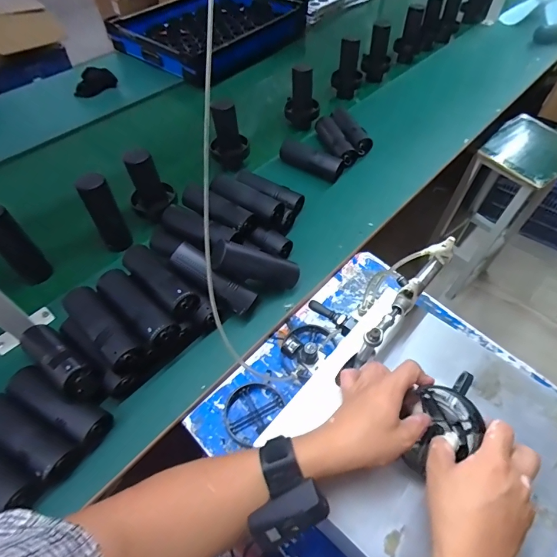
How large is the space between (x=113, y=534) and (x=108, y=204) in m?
0.594

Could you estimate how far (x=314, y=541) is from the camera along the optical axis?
505mm

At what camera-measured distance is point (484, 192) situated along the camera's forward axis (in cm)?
149.5

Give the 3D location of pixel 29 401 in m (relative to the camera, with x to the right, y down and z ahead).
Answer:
(-0.369, 0.182, 0.538)

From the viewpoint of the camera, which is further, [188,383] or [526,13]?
[526,13]

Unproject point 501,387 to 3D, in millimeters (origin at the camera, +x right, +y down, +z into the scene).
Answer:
(285, 139, 465)

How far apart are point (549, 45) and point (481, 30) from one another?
28.1cm

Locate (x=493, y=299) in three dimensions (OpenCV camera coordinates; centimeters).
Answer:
(95.7, 9.3, 161.9)

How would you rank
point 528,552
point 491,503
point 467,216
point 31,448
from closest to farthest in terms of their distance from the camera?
point 491,503 < point 528,552 < point 31,448 < point 467,216

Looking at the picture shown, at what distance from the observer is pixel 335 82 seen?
3.810 ft

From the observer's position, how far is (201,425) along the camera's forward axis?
0.585 m

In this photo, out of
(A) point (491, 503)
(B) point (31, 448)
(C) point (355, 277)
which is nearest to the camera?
(A) point (491, 503)

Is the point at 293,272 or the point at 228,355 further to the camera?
the point at 293,272

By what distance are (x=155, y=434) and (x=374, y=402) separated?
36.6 centimetres

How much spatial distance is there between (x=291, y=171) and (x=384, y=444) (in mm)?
747

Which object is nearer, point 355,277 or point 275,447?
point 275,447

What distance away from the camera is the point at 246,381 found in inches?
24.51

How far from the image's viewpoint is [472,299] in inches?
63.43

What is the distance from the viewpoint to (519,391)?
46.4cm

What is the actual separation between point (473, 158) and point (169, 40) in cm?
123.8

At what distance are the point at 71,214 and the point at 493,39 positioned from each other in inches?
73.29

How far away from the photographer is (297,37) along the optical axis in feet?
4.919

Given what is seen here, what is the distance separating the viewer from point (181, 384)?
0.608 m
